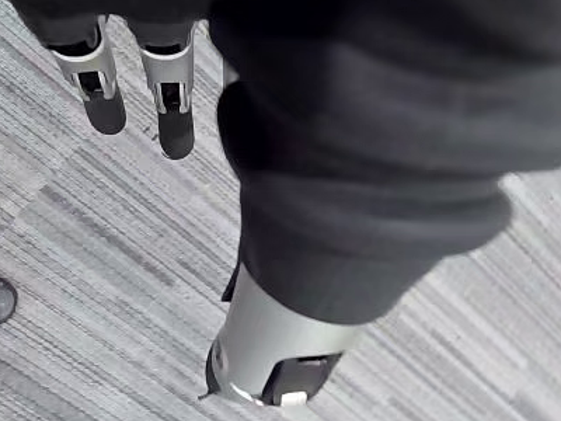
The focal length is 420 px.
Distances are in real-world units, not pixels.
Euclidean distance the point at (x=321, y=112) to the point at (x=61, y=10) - 0.073 m
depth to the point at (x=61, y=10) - 0.097 m
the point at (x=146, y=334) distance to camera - 0.581 m
